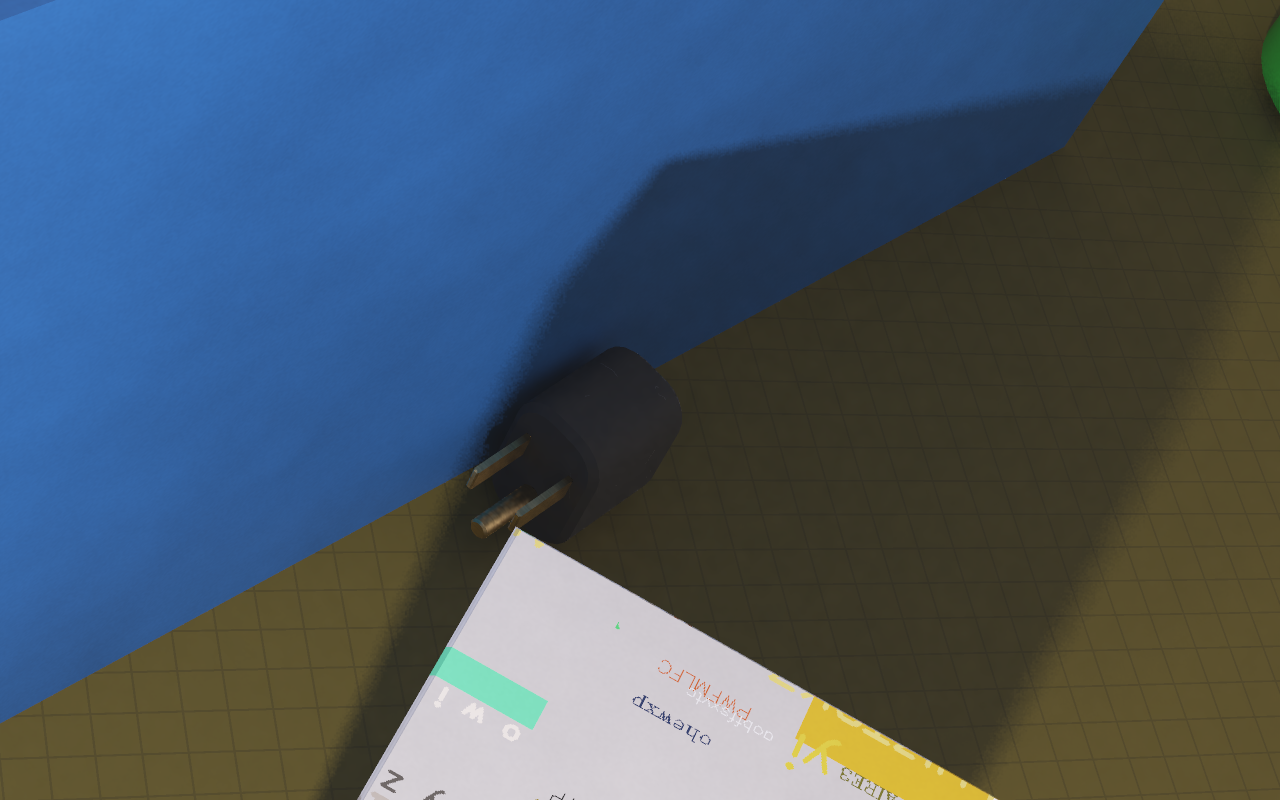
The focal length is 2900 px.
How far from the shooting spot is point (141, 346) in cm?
46.6

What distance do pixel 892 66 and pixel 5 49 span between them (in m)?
0.275

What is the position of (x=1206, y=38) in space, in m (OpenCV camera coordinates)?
(0.155, -0.099, 0.793)

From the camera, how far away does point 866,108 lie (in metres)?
0.618

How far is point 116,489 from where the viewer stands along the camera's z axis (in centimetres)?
50.4

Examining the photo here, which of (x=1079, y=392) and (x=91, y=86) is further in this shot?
(x=1079, y=392)

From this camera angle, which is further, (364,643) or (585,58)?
(364,643)

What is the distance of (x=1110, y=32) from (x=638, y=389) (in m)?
0.168

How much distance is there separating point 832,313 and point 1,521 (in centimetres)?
25.9

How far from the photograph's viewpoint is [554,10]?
473 mm

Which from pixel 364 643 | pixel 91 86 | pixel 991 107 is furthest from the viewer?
pixel 991 107

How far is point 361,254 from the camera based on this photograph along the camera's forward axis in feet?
1.631

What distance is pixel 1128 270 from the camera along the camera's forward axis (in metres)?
0.730

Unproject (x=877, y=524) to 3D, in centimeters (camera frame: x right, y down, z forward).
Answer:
(5.4, 2.8, 65.5)

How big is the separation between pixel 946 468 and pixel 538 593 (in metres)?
0.265

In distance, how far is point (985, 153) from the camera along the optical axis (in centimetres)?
70.5

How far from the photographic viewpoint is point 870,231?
2.266 feet

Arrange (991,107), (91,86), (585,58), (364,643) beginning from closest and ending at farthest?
(91,86)
(585,58)
(364,643)
(991,107)

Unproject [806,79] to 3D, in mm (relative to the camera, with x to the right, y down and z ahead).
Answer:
(33, -64, 579)

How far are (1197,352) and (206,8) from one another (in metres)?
0.382

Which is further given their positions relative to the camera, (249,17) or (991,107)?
(991,107)

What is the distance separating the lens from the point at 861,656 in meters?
0.632

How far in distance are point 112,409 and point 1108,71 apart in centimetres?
32.9
